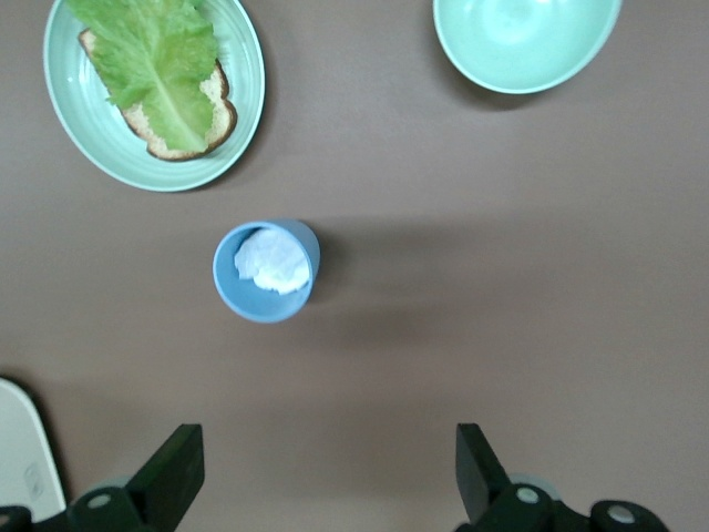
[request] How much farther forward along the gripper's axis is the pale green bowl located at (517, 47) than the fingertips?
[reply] 21.7 centimetres
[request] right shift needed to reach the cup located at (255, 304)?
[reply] no
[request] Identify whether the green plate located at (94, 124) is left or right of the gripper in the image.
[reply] left
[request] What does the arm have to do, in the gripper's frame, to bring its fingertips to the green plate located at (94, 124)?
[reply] left by 23.7 centimetres, up by 17.8 centimetres and forward by 25.1 centimetres
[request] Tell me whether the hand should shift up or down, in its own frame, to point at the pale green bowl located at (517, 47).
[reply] up
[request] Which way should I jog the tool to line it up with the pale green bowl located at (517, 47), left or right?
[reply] right
